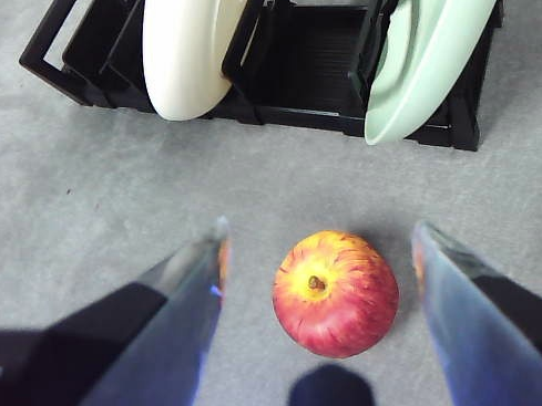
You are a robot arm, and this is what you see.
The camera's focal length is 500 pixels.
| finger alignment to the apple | 7 millimeters right, 105 millimeters down |
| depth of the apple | 274 millimeters |
